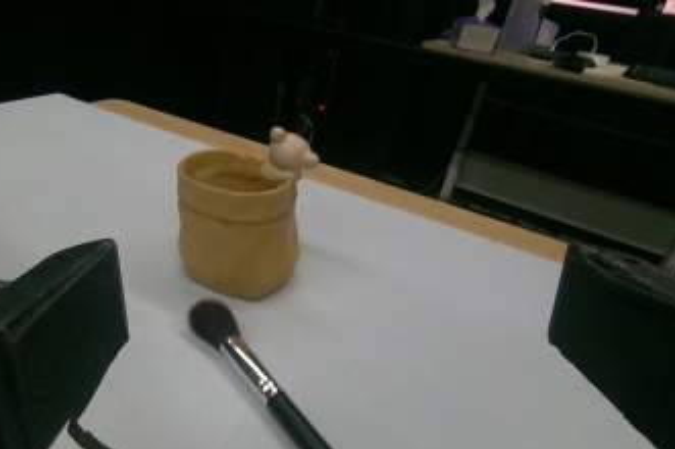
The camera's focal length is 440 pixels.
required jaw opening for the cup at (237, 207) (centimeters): 7.6
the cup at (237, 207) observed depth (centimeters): 26.1
